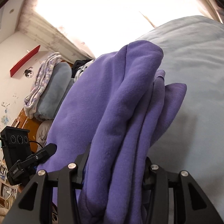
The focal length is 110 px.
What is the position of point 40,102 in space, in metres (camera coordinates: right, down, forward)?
(-0.616, -0.093, 0.765)

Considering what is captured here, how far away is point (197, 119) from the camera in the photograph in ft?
0.575

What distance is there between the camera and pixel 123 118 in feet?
0.308

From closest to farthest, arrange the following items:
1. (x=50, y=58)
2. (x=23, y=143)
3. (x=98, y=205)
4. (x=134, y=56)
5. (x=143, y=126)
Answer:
(x=98, y=205) → (x=143, y=126) → (x=134, y=56) → (x=23, y=143) → (x=50, y=58)

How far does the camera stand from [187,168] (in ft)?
0.453

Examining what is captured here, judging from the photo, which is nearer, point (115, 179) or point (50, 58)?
point (115, 179)

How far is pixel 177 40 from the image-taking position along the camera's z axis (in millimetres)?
398

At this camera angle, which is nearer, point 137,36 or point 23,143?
point 23,143

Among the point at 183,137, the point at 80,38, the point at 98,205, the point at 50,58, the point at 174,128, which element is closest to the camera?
the point at 98,205

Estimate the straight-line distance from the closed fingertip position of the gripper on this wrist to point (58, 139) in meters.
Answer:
0.083

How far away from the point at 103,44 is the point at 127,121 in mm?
1454

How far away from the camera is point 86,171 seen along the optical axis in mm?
78

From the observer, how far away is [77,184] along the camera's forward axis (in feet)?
0.220

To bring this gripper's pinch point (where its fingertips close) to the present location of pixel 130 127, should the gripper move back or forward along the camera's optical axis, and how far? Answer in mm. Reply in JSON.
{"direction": "back", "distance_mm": 33}

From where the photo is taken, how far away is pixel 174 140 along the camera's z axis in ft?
0.630

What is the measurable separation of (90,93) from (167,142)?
0.612 ft

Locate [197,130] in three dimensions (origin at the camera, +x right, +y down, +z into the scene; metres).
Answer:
(0.178, 0.036, 0.164)

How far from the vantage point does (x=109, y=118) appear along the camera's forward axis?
9.2cm

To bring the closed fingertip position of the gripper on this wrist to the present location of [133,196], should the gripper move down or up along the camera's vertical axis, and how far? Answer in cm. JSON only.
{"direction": "down", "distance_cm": 2.2}

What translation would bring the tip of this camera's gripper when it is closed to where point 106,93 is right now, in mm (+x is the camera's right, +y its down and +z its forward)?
(-8, -68, 3)

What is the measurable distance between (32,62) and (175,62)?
1.870 m

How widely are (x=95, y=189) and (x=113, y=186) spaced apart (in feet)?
0.047

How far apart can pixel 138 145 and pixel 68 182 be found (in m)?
0.065

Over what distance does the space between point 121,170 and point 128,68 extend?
112mm

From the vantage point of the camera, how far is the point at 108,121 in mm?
92

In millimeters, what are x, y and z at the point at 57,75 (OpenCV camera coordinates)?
(-518, -354, 867)

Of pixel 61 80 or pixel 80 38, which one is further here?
pixel 80 38
